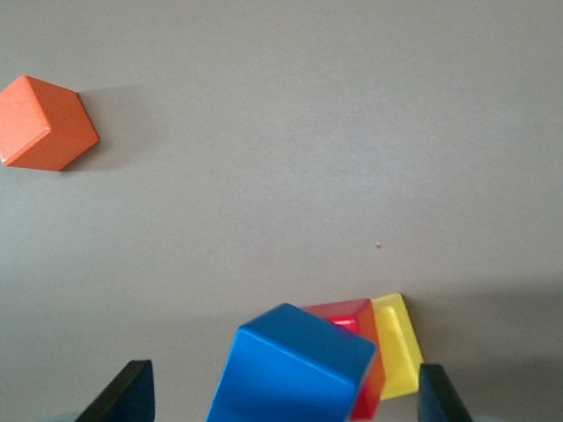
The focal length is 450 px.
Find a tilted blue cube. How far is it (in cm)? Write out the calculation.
Location: (288, 409)
Edge pixels: (224, 367), (346, 421)
Apparent span = sqrt((346 - 224)**2 + (421 - 367)**2) = 133 px
Real span ~ 5.0 cm
Depth = focal length * real span / apparent span = 450 * 5.0 / 133 = 16.9 cm
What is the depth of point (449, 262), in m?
0.29
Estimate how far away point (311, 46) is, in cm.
31.9
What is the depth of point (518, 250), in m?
0.28
